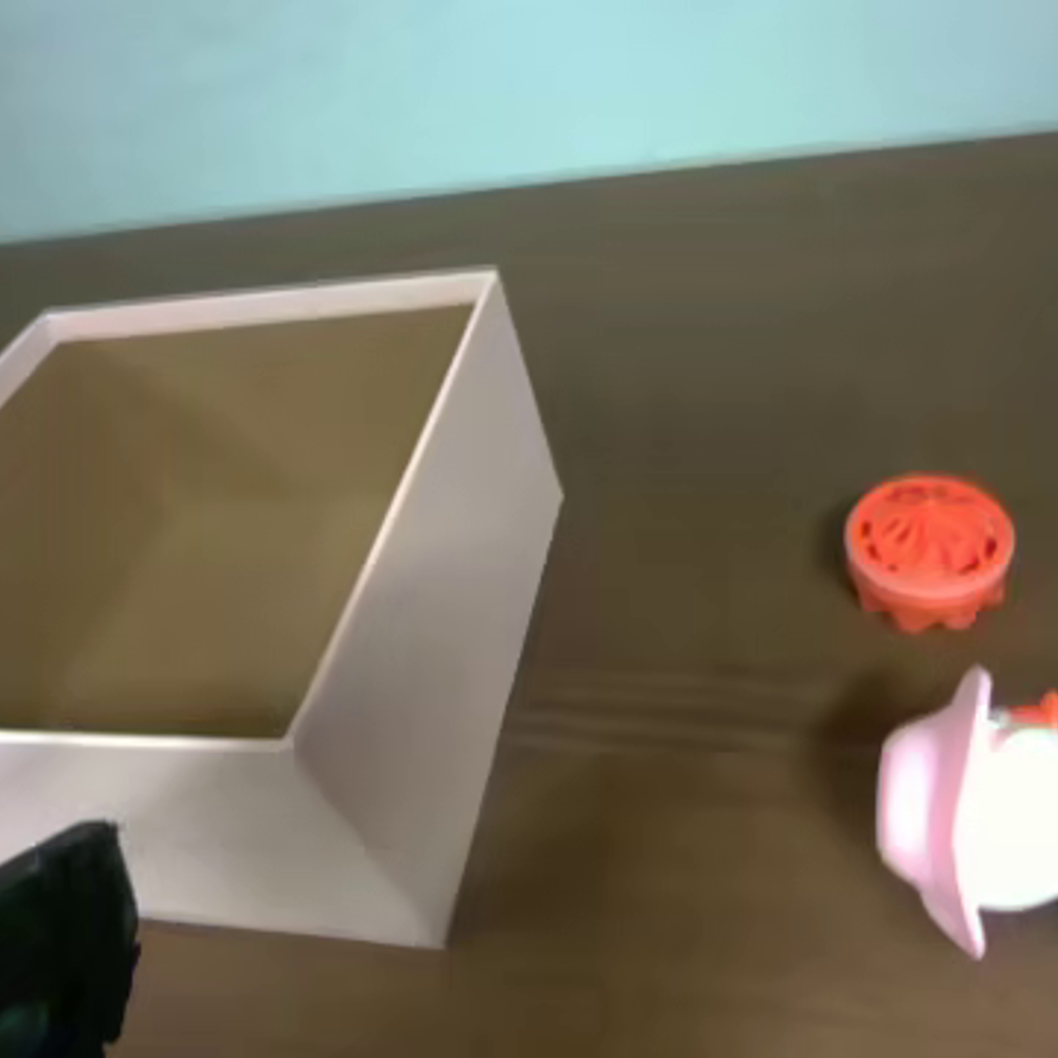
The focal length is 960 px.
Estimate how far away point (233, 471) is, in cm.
40.4
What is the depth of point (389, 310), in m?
0.330
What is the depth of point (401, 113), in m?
0.601
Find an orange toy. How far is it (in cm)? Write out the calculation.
Location: (930, 533)
Endpoints: (847, 553), (1012, 553)
Span in the image = 1012 - 847 = 165 px
Physical span: about 5.0 cm
Depth = focal length * physical span / span in the image = 960 * 5.0 / 165 = 29.1 cm
